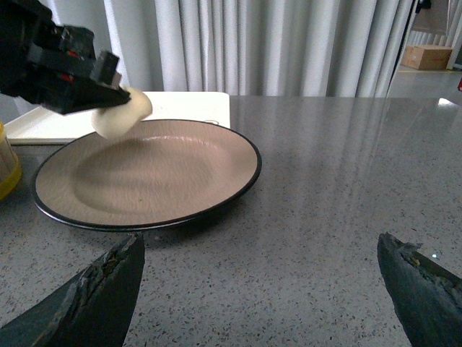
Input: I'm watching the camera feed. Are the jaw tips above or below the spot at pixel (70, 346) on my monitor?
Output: above
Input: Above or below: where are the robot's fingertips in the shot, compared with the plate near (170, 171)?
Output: below
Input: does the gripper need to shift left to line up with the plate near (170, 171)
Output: yes
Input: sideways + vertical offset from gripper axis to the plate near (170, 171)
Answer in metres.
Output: left: 0.078, down: 0.091
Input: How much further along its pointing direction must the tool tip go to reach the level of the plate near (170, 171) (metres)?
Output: 0.214
